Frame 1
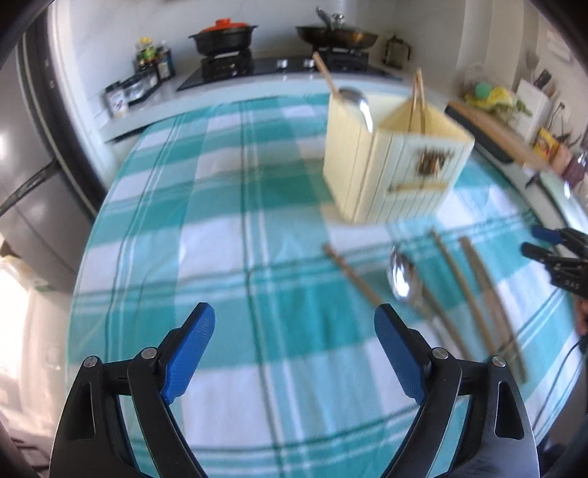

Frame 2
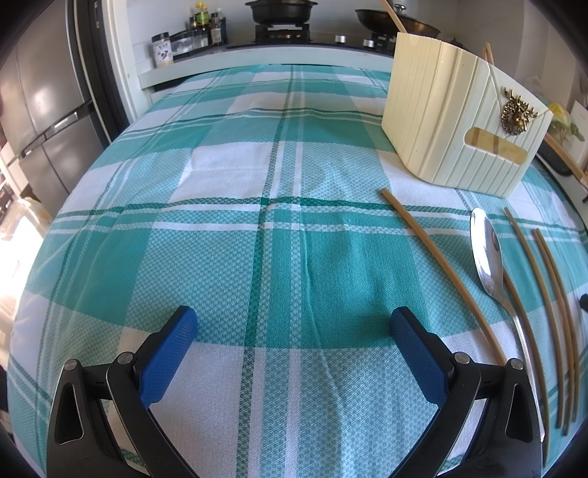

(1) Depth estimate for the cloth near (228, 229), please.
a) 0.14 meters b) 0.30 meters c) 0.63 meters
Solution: a) 0.14 meters
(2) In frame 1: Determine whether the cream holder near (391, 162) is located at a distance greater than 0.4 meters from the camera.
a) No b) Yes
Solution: a) No
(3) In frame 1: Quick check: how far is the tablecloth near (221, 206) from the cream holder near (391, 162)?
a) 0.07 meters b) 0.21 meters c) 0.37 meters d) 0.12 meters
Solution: b) 0.21 meters
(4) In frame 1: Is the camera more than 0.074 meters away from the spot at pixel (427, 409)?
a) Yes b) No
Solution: b) No
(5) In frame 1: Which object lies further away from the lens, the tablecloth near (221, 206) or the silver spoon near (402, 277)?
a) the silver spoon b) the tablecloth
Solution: b) the tablecloth
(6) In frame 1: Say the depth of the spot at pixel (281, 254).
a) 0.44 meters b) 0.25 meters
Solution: b) 0.25 meters
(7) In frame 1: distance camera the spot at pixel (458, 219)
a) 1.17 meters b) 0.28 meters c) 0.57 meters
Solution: b) 0.28 meters
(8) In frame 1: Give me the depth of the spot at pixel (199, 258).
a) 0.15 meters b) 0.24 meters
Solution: b) 0.24 meters
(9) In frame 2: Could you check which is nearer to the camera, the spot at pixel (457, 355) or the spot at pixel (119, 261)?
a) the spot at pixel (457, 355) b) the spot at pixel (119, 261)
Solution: a) the spot at pixel (457, 355)
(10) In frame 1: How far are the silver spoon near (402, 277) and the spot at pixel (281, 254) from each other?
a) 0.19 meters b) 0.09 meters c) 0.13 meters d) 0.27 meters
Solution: c) 0.13 meters
